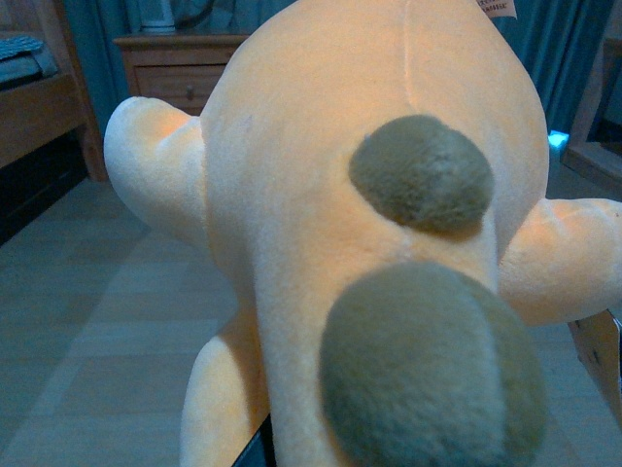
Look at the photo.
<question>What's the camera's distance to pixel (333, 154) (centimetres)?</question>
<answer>Estimated at 6.9 centimetres.</answer>
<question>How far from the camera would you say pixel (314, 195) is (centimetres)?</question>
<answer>Roughly 6.7 centimetres.</answer>
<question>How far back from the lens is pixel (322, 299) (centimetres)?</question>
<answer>6.1 centimetres, roughly.</answer>
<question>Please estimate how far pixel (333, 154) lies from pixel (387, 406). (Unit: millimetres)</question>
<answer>approx 42 millimetres</answer>
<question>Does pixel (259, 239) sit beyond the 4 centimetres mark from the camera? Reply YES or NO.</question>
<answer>YES</answer>
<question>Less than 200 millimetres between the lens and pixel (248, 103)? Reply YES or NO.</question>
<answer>YES</answer>
